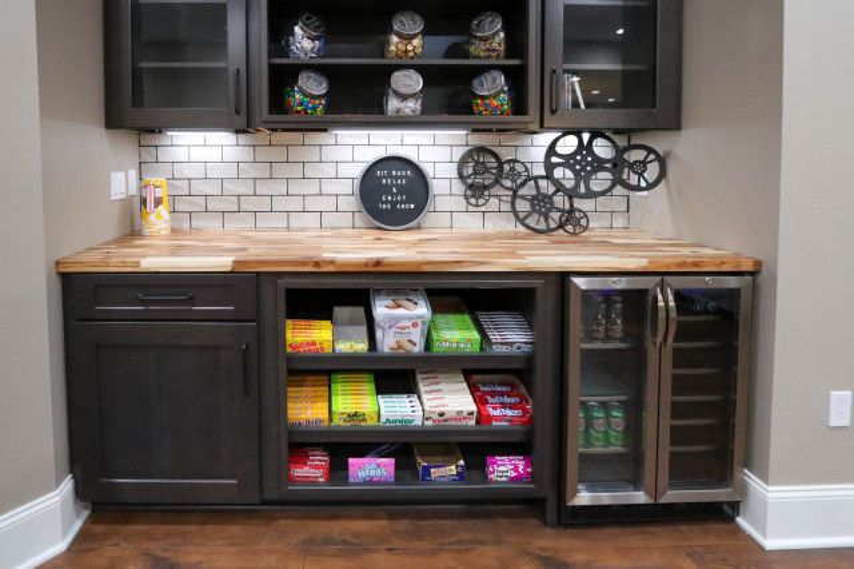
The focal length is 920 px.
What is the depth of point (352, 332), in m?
3.139
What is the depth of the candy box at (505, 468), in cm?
305.3
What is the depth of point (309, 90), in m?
3.465
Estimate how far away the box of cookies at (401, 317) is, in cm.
299.6
